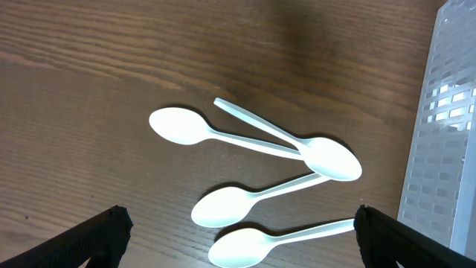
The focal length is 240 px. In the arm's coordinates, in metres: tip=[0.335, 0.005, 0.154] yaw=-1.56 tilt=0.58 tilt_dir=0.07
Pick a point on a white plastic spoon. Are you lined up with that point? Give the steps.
White plastic spoon: pixel (240, 249)
Spot straight below the gripper: (244, 185)
Offset right in the picture ≈ -0.004 m
Offset up in the picture ≈ -0.065 m
Picture right, in the arm's axes = (cos(yaw), sin(yaw)) = (cos(-1.56), sin(-1.56)) = (0.011, -1.000)
Picture up, in the arm's axes = (-sin(yaw), cos(yaw)) = (1.000, 0.011)
Move = offset right · picture right + offset up · picture up = -0.004 · (0.011, -1.000) + (-0.065) · (1.000, 0.011) = (-0.065, 0.003) m
Target = tip + move = (0.335, 0.005) + (-0.065, 0.003) = (0.270, 0.008) m
Length of the move = √((-0.065)² + 0.003²) = 0.065 m
Lined up (within 0.02 m)? 0.065 ≥ 0.02, so no
